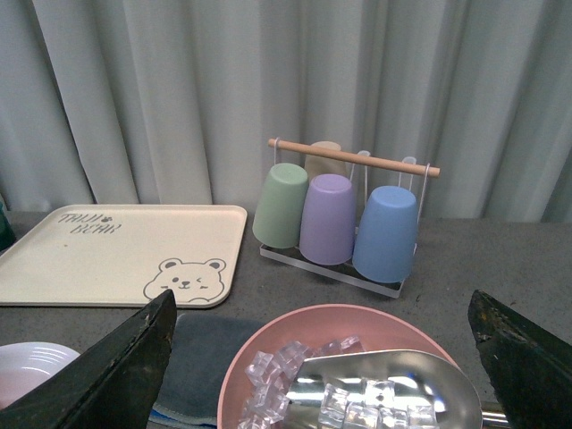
Q: Is the spot at pixel column 223, row 205 nearer to the camera than the spot at pixel column 322, row 255, or the other way round?
A: spot at pixel column 322, row 255
Q: i need the depth for the spot at pixel column 68, row 59
Measure in mm. Roughly is fine. Just the number.
A: 538
Q: Camera-to-spot at pixel column 224, row 180 range? Measure in mm. Roughly is fine. Just the number.
A: 692
